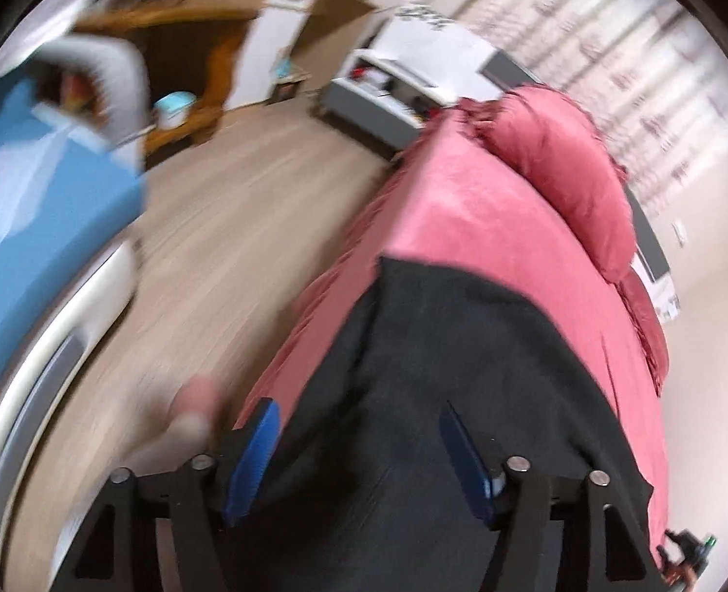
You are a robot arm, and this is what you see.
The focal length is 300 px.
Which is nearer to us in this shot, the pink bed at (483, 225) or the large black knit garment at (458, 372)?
Going with the large black knit garment.
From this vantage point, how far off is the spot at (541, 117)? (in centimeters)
Roughly 72.5 cm.
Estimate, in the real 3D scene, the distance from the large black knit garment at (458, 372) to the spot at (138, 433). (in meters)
roughly 0.602 m
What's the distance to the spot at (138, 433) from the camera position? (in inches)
Estimated at 16.7 in.
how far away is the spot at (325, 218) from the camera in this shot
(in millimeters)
I'd say 1009 mm.
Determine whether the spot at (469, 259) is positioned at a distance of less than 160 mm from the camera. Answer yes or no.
no
